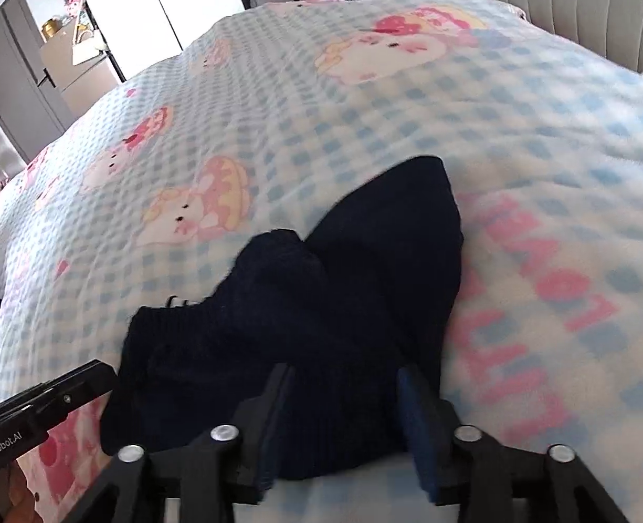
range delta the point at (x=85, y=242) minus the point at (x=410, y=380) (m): 0.261
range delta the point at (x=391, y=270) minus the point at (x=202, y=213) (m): -0.161
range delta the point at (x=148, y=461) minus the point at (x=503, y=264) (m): -0.064
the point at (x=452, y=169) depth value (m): 0.171
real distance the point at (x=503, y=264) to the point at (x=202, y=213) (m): 0.265
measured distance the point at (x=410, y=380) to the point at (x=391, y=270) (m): 0.054
